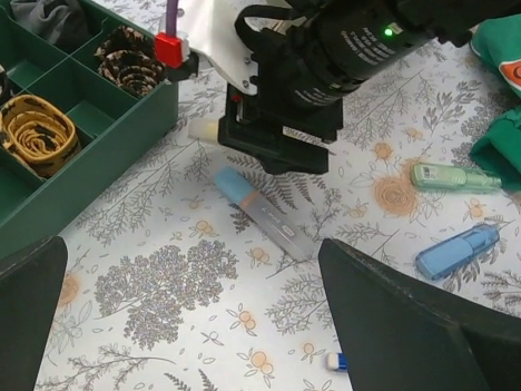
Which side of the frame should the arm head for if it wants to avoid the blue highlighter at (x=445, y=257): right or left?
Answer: Left.
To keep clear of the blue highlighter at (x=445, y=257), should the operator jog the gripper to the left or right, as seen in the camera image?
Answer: Left.
